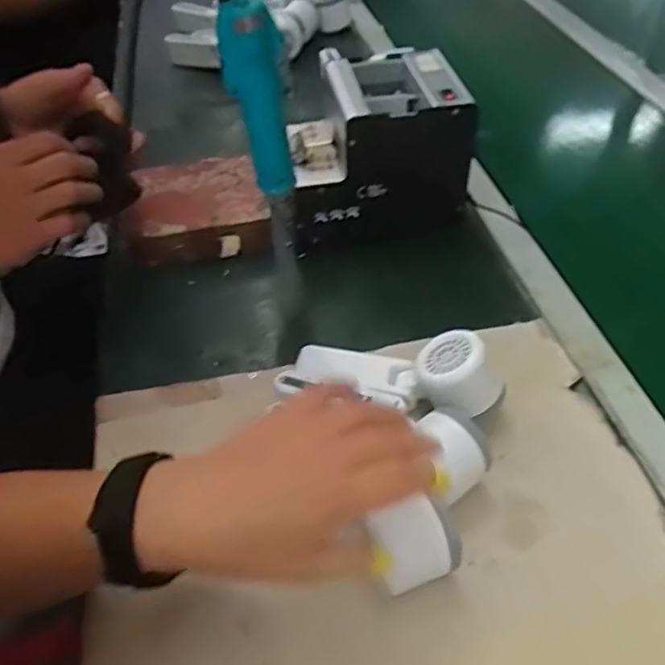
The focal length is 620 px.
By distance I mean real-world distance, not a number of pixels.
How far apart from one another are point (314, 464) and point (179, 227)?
0.370m

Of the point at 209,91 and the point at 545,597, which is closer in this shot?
the point at 545,597

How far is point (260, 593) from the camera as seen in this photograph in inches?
15.81

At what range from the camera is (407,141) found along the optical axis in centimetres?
55.8

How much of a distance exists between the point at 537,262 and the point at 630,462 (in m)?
0.219

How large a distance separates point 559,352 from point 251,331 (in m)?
0.282

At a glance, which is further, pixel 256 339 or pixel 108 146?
pixel 256 339

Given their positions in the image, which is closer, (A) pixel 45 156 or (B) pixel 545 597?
(B) pixel 545 597

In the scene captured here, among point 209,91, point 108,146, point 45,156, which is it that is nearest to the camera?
point 45,156

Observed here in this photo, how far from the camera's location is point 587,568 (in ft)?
1.366

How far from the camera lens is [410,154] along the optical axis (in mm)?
570

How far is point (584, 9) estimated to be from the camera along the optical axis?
4.387ft

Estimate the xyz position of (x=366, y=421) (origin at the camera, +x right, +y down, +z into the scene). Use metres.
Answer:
(0.018, 0.047, 0.326)

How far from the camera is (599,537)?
0.429 meters

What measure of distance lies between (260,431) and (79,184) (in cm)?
28.8

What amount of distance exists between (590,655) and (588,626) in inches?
0.69

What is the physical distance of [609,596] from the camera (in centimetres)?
40.4

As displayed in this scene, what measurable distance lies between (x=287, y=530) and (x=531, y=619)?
198 mm

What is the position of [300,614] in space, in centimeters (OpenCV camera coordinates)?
(-2.0, 17.9, 39.3)

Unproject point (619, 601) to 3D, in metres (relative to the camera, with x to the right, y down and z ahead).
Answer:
(0.186, 0.174, 0.402)

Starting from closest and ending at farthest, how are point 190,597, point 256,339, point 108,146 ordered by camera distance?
1. point 190,597
2. point 108,146
3. point 256,339

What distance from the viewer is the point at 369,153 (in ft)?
1.847

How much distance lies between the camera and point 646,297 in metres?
1.454
